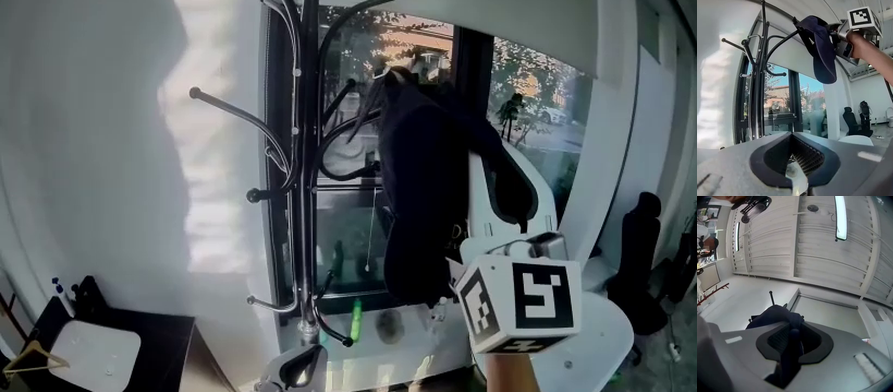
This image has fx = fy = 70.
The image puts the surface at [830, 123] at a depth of 4.7 feet.
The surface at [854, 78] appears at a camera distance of 10.2 feet.
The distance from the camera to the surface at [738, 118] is 1.8 feet.
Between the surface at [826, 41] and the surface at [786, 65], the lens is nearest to the surface at [826, 41].
